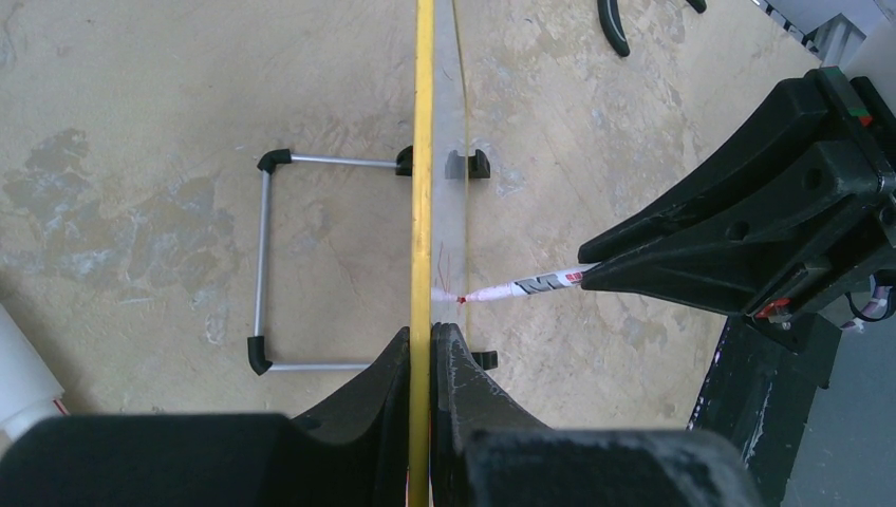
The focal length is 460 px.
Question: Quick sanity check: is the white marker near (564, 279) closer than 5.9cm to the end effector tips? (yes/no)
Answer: no

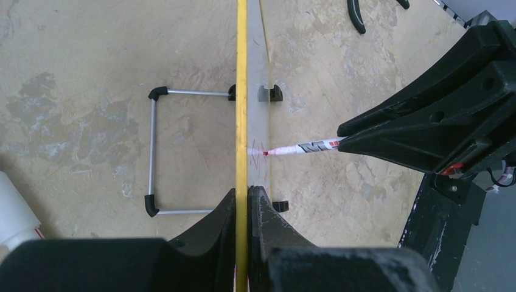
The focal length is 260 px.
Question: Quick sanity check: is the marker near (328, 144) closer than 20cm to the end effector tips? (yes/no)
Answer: yes

